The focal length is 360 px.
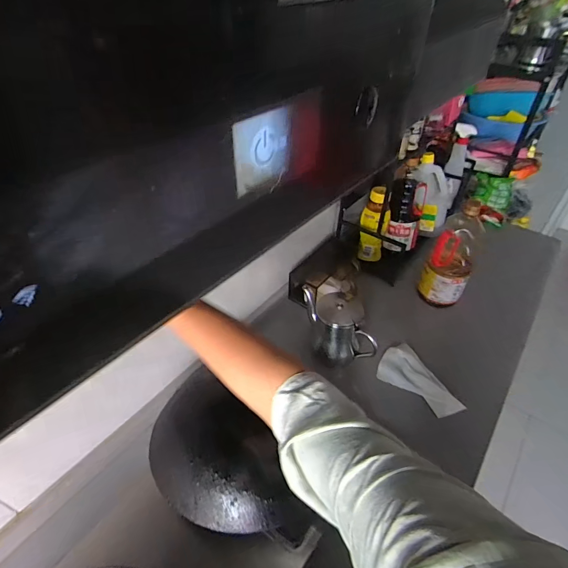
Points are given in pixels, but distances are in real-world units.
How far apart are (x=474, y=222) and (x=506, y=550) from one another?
0.760 metres

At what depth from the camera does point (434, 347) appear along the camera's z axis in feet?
5.194

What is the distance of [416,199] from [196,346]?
0.848 metres

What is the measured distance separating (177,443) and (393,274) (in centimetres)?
79.0

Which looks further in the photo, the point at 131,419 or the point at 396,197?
the point at 396,197

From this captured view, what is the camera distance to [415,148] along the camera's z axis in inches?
38.58

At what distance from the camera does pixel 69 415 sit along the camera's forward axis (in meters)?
0.595

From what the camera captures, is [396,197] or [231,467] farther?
[396,197]

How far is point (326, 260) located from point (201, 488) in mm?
674

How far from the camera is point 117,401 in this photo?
0.649m

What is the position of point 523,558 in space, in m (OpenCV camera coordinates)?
(0.135, 0.155, 0.204)

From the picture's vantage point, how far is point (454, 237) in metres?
0.871

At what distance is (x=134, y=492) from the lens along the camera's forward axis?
619mm

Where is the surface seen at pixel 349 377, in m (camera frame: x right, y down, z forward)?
(0.161, 0.227, 0.887)

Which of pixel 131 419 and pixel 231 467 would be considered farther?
pixel 131 419

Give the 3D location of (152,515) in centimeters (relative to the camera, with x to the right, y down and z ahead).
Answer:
(-22.0, 38.9, 61.0)

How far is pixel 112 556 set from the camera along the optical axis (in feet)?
1.849

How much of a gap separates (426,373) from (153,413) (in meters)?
0.581

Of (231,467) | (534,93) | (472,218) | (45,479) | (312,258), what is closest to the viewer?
(231,467)

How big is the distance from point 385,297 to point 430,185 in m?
0.632

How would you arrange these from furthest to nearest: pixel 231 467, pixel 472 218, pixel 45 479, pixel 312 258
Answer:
pixel 312 258, pixel 472 218, pixel 45 479, pixel 231 467

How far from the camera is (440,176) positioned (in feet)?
3.627

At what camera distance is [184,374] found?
0.703m
